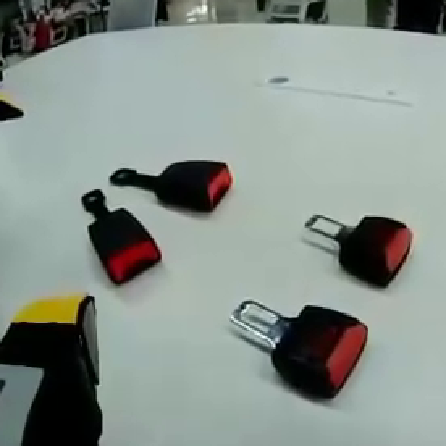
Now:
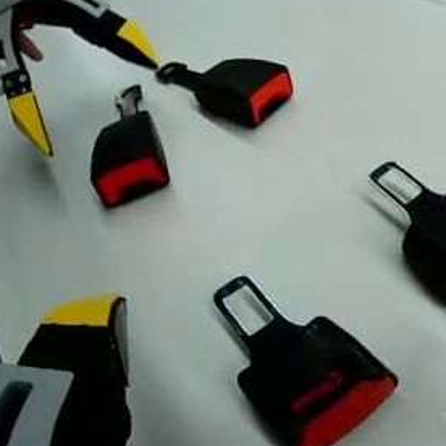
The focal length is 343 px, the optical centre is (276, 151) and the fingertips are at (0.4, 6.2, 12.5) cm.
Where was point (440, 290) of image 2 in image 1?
[372, 277]
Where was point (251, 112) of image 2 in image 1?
[208, 199]
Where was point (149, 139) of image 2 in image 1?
[137, 228]
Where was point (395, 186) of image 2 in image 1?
[324, 228]
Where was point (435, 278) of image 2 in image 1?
[367, 272]
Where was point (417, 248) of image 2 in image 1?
[349, 257]
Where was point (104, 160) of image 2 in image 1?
[106, 248]
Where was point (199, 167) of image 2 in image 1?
[176, 244]
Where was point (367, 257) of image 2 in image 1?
[319, 273]
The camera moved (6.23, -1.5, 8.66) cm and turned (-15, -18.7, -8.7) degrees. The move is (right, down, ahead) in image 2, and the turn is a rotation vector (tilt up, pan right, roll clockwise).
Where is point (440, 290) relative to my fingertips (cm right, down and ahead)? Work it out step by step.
Same point in image 1: (372, 277)
Lens distortion: large, but it has little effect on this depth
Corrected for the turn = (372, 277) rotated by (15, 18.7, 8.7) degrees = (481, 215)
Parallax in y = 215 − 290 = -75 px
Pixels from centre = 215 − 151 = 64 px
Depth = (focal length × move down − pixels from centre × move ahead) ÷ parallax = (343 × (-1.5) − 64 × 8.66) ÷ (-75) = (-514.5 − 554.24) ÷ (-75) = -1068.74 ÷ (-75) = 14.2 cm
Right of the camera ≈ 7.9 cm
Down from the camera ≈ 6.7 cm
Offset = (right, down, depth) − fingertips = (7.9, 6.7, 14.2) − (0.4, 6.2, 12.5) = (7.5, 0.5, 1.7) cm
Between the fingers? no
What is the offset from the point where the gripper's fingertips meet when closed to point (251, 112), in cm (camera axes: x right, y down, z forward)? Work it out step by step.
Same point in image 1: (208, 199)
Lens distortion: small
Corrected for the turn = (208, 199) rotated by (15, 18.7, 8.7) degrees = (322, 106)
Parallax in x = 322 − 251 = 71 px
Pixels from centre = 322 − 276 = 46 px
Depth = (focal length × move right − pixels from centre × move ahead) ÷ parallax = (343 × 6.23 − 46 × 8.66) ÷ 71 = (2136.89 − 398.36) ÷ 71 = 1738.53 ÷ 71 = 24.5 cm
Right of the camera = (x − centre x) × depth ÷ focal length = (251 − 276) × 24.5 ÷ 343 = -1.8 cm
Down from the camera = (y − centre y) × depth ÷ focal length = (112 − 151) × 24.5 ÷ 343 = -2.8 cm
Offset = (right, down, depth) − fingertips = (-1.8, -2.8, 24.5) − (0.4, 6.2, 12.5) = (-2.2, -9.0, 12.0) cm
Between the fingers? no
